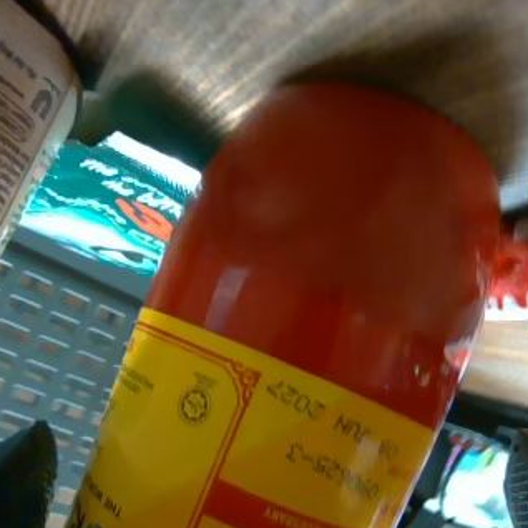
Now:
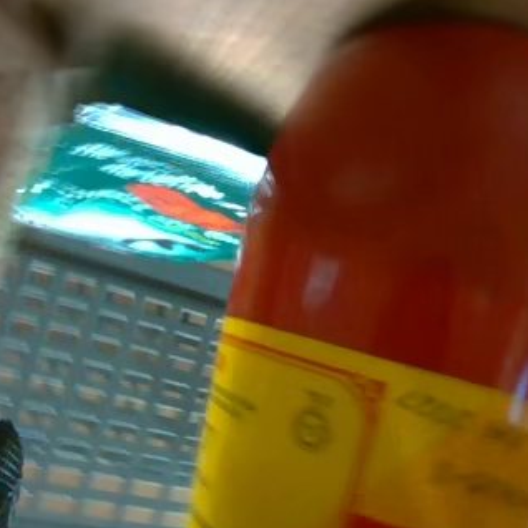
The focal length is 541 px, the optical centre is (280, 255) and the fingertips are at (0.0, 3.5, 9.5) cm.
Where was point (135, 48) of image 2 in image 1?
[144, 87]
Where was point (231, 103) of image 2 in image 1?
[209, 139]
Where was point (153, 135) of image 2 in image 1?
[149, 161]
